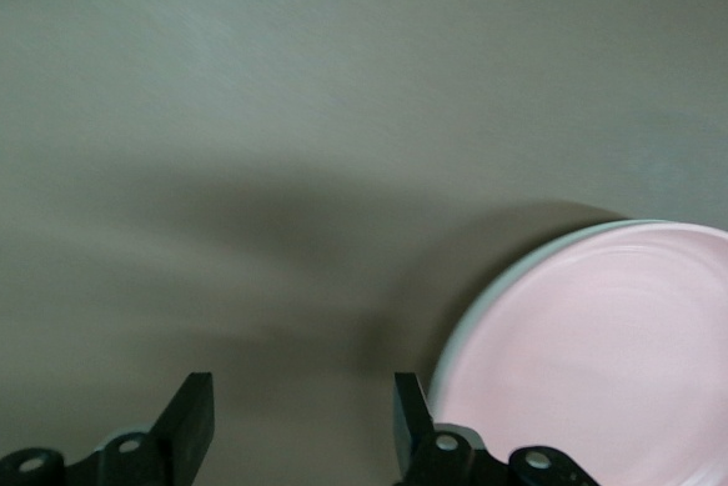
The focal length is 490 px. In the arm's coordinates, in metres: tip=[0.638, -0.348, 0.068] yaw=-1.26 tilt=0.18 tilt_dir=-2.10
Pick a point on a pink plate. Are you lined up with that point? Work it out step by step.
Pink plate: at (591, 354)
Spot straight below the gripper: (293, 311)
Error right in the picture ≈ 0.152 m
Error up in the picture ≈ -0.033 m
Picture right, in the arm's axes = (cos(yaw), sin(yaw)) = (cos(-1.26), sin(-1.26)) = (0.306, -0.952)
Picture up, in the arm's axes = (-sin(yaw), cos(yaw)) = (0.952, 0.306)
Move = error right · picture right + error up · picture up = 0.152 · (0.306, -0.952) + (-0.033) · (0.952, 0.306) = (0.015, -0.155) m
Target = tip + move = (0.638, -0.348) + (0.015, -0.155) = (0.653, -0.503) m
Distance to move = √(0.015² + (-0.155)²) = 0.156 m
Lined up (within 0.02 m)? 0.156 ≥ 0.02, so no
